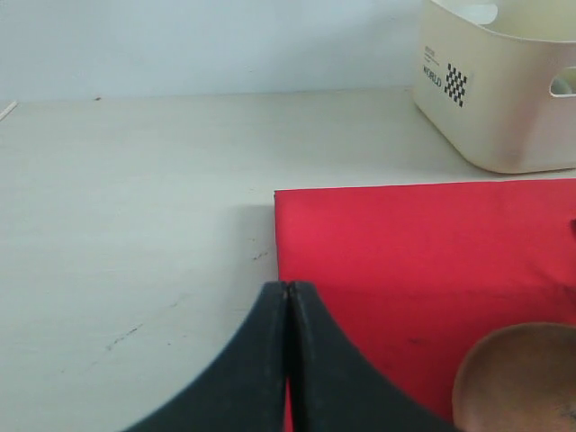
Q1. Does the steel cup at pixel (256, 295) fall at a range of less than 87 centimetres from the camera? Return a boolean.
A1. not found

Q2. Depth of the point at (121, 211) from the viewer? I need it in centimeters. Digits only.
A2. 43.4

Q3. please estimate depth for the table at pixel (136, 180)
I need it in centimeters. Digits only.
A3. 47.7

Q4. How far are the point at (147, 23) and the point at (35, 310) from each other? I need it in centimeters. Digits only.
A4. 40.3

